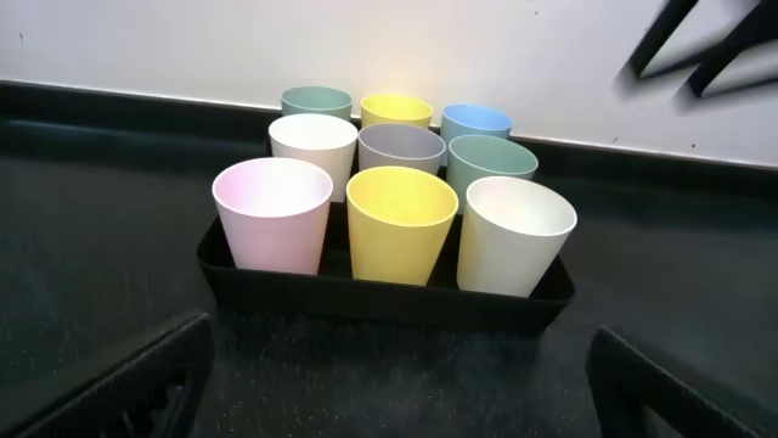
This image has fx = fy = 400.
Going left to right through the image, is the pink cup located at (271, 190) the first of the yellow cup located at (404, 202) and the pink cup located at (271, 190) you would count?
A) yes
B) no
A)
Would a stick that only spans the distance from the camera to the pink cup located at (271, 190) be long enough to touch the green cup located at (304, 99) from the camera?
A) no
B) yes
A)
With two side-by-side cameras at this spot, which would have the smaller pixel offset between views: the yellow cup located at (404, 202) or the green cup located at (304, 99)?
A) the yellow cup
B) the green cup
B)
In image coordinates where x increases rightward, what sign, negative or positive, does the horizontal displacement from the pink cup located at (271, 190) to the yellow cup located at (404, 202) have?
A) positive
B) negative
A)
